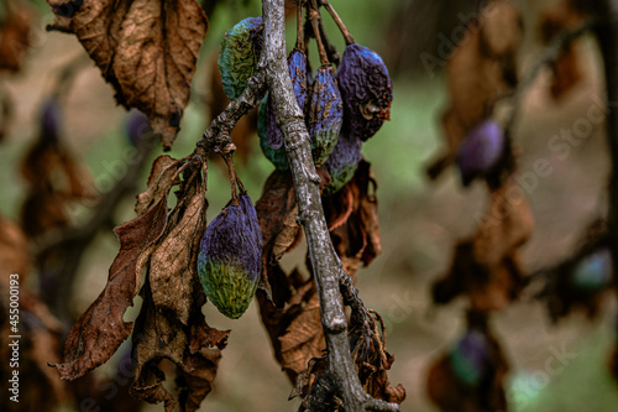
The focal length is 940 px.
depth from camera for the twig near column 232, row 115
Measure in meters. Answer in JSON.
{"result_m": 0.244}

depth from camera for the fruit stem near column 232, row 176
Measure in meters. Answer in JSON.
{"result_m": 0.251}

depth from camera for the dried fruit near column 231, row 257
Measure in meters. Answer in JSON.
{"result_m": 0.248}

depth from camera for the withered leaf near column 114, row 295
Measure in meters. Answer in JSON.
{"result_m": 0.255}

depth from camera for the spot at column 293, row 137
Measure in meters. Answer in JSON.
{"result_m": 0.235}

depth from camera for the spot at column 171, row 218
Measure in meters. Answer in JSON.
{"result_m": 0.260}

